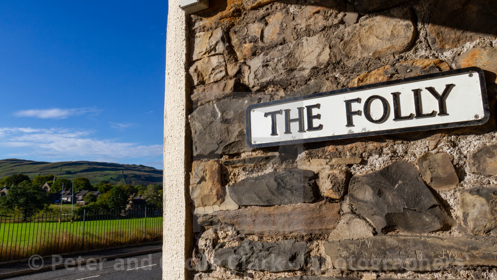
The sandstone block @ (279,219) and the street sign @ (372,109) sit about 46.8 cm from each other.
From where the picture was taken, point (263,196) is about 127.5 cm away.
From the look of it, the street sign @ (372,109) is 111.9 cm from the camera.
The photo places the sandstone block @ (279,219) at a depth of 123.4 cm.
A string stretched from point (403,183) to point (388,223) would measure 12.6 cm.
